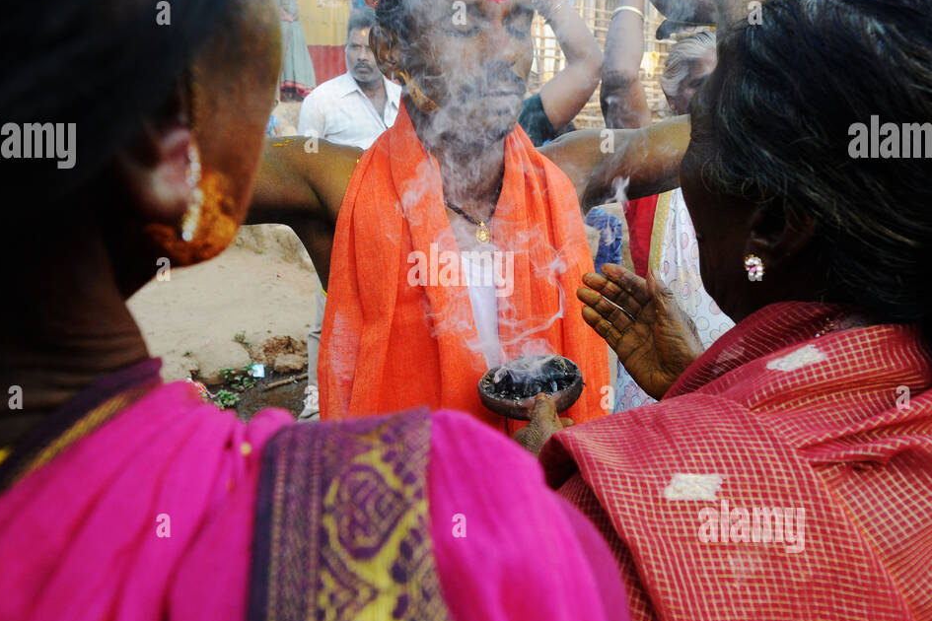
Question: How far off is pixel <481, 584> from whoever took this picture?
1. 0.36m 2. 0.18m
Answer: 1

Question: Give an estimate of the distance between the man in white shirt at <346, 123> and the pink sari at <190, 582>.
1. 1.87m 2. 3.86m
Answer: 1

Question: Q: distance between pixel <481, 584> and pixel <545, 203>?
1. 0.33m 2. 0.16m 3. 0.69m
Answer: 3

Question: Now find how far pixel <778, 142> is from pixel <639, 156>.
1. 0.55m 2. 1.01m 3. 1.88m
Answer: 1

